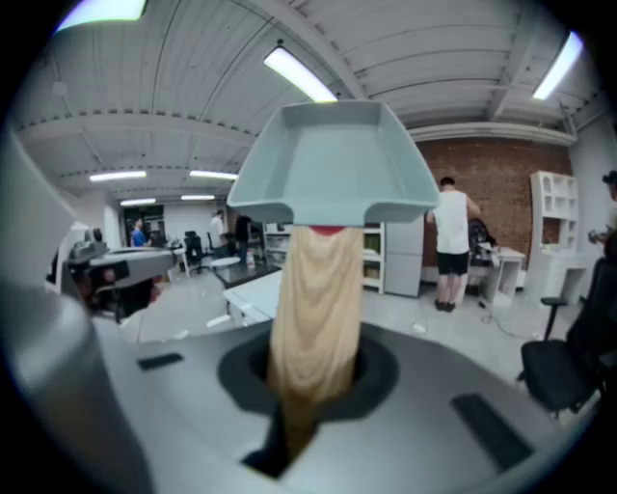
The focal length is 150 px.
What's the depth of the pan near (x=332, y=164) in this frame? -> 0.16 m
What's the distance from my viewpoint to point (x=326, y=296)? -> 0.07 m
How far apart, point to point, are the pan near (x=332, y=164) and point (x=179, y=212)? -> 7.51 m
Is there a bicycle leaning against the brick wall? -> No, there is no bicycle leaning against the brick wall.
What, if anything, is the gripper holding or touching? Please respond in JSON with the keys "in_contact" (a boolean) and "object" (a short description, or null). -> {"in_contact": true, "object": "pale blue-green, open tray resembling a dustpan"}
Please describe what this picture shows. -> A fisheye view shows a pale blue-green, dustpan-like tray held up in front of a tan, grained piece rising from a grey device, with several people, desks, chairs and shelves in a bright workspace behind it.
